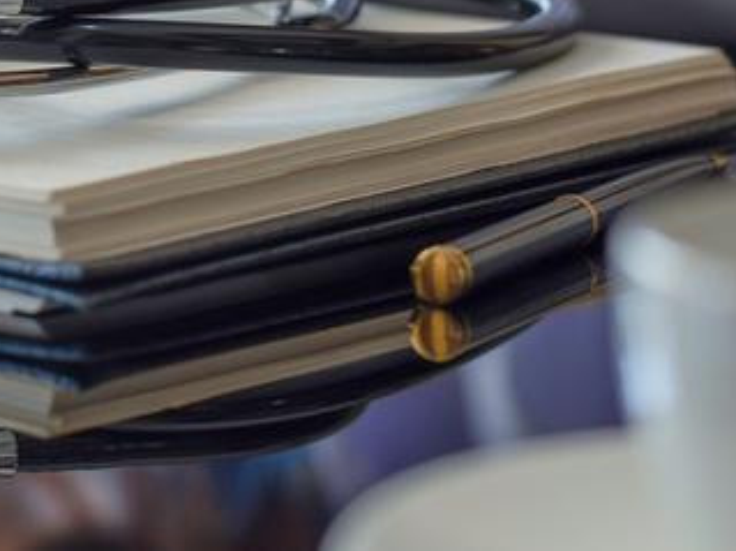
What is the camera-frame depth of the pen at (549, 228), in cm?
79.9
